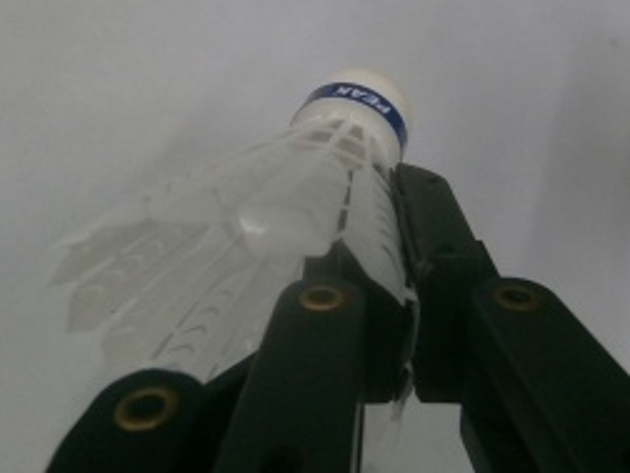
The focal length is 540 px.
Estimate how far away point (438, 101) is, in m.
0.197
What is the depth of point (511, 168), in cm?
19.4
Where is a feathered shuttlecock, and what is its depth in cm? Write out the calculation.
Position in the image: (318, 171)
Endpoints: (102, 351), (388, 176)
Size in the image = √((388 − 102)² + (351 − 176)²) = 335 px
Actual size ≈ 6.5 cm
Depth = focal length × actual size / size in the image = 540 × 6.5 / 335 = 10.5 cm
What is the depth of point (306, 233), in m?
0.093
